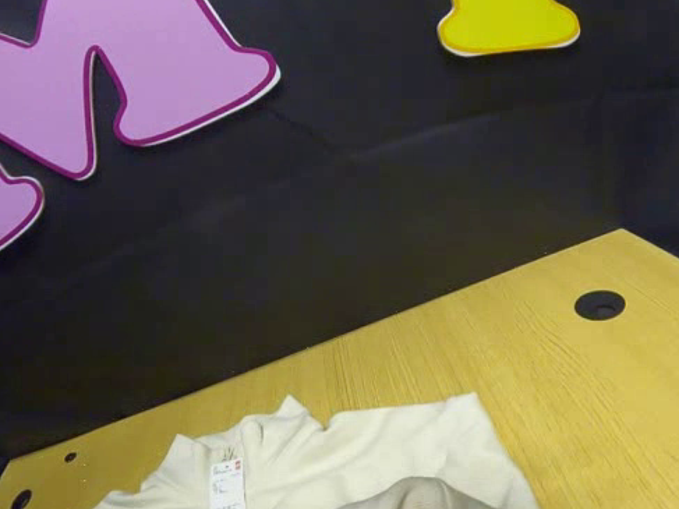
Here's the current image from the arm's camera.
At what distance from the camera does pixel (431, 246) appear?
Depth: 50.9 cm.
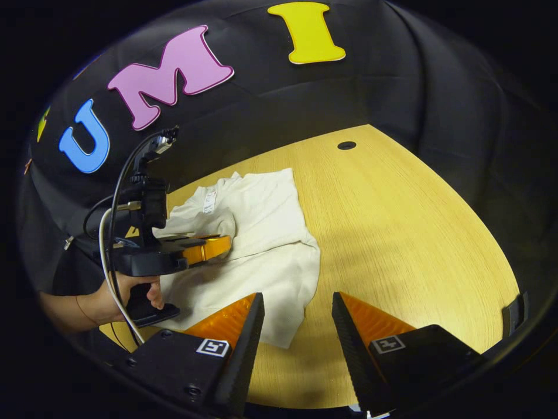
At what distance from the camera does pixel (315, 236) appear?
Depth: 31.0 cm.
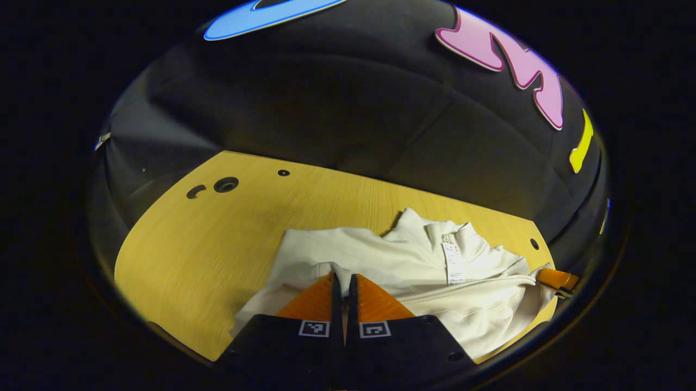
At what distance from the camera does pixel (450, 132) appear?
Depth: 23.6 cm.
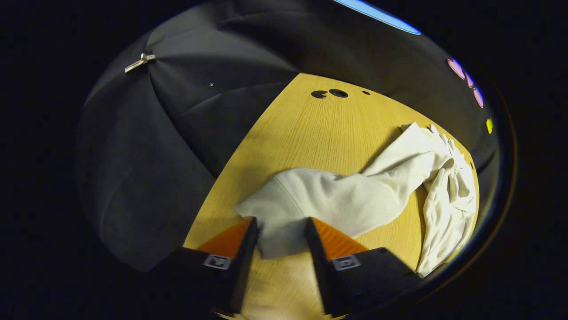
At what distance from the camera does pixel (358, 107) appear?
Depth: 29.0 cm.
